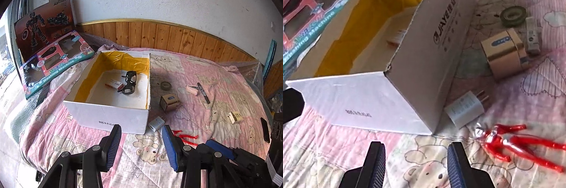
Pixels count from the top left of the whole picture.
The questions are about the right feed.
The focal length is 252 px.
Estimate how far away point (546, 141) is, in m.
0.235
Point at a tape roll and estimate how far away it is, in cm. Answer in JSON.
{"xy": [514, 14], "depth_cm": 40.2}
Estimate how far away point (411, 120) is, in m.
0.311
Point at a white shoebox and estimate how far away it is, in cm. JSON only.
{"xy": [440, 59], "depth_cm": 33.9}
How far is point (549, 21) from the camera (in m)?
0.351
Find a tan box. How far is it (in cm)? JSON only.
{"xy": [506, 52], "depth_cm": 29.9}
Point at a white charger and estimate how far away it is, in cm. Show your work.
Pixel: (464, 108)
Edges: (461, 96), (476, 118)
Size in the image = √((476 - 461)² + (118 - 96)²) = 27 px
Real size ≈ 3.3 cm
Depth = focal length × real size / size in the image = 252 × 3.3 / 27 = 30.8 cm
